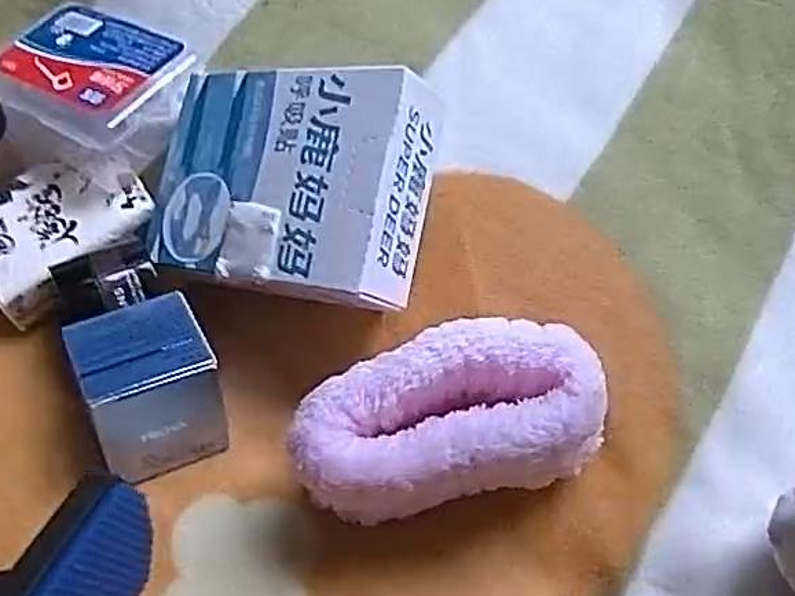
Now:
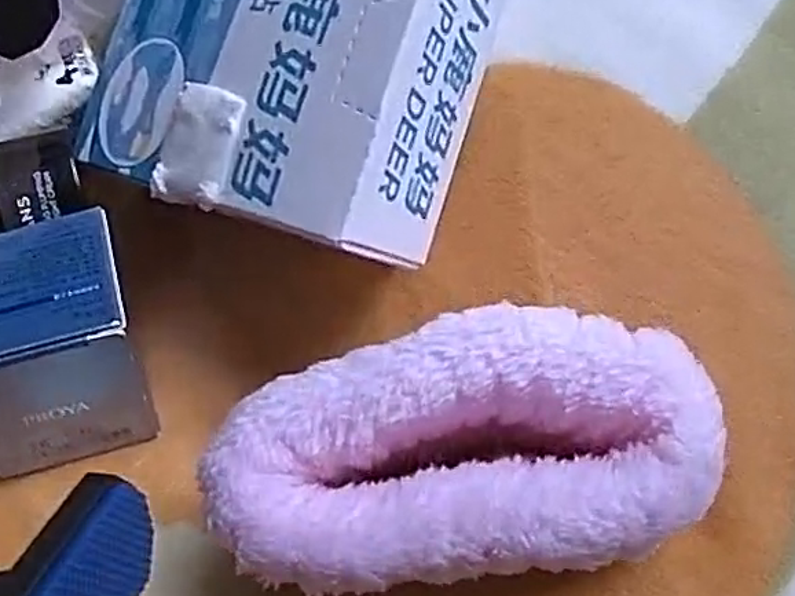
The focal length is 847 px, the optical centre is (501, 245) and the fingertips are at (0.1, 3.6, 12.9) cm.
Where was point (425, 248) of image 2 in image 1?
[406, 296]
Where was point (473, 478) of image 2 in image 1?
[459, 419]
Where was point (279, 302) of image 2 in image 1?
[306, 346]
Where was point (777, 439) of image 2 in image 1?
[654, 402]
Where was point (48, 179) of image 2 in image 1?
[134, 274]
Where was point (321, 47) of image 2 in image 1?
[329, 173]
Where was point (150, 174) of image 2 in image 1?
[213, 265]
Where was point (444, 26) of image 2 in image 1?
[407, 154]
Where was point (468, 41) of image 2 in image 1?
[421, 162]
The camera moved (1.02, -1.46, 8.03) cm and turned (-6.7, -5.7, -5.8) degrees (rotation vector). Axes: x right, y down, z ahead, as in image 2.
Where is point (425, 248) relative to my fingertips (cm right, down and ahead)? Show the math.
Match in image 1: (406, 296)
Lens distortion: small
With the camera's turn undone = (406, 296) rotated by (6.7, 5.7, 5.8) degrees = (491, 191)
Parallax in x = 491 − 425 = 66 px
Pixels from centre = 491 − 501 = -10 px
Depth = (focal length × move right − pixels from centre × move ahead) ÷ parallax = (847 × 1.02 − (-10) × 8.03) ÷ 66 = (863.94 − (-80.3)) ÷ 66 = 944.24 ÷ 66 = 14.3 cm
Right of the camera = (x − centre x) × depth ÷ focal length = (425 − 501) × 14.3 ÷ 847 = -1.3 cm
Down from the camera = (y − centre y) × depth ÷ focal length = (248 − 245) × 14.3 ÷ 847 = 0.1 cm
From the fingertips = (right, down, depth) − fingertips = (-1.3, 0.1, 14.3) − (0.1, 3.6, 12.9) = (-1.4, -3.5, 1.4) cm
Between the fingers? no
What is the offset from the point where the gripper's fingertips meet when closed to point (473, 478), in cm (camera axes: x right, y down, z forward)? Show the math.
Match in image 1: (459, 419)
Lens distortion: small
With the camera's turn undone = (459, 419) rotated by (6.7, 5.7, 5.8) degrees = (531, 317)
Parallax in y = 317 − 478 = -161 px
Pixels from centre = 317 − 245 = 72 px
Depth = (focal length × move down − pixels from centre × move ahead) ÷ parallax = (847 × (-1.46) − 72 × 8.03) ÷ (-161) = (-1236.62 − 578.16) ÷ (-161) = -1814.78 ÷ (-161) = 11.3 cm
Right of the camera = (x − centre x) × depth ÷ focal length = (473 − 501) × 11.3 ÷ 847 = -0.4 cm
Down from the camera = (y − centre y) × depth ÷ focal length = (478 − 245) × 11.3 ÷ 847 = 3.1 cm
From the fingertips = (right, down, depth) − fingertips = (-0.4, 3.1, 11.3) − (0.1, 3.6, 12.9) = (-0.5, -0.5, -1.6) cm
Between the fingers? yes
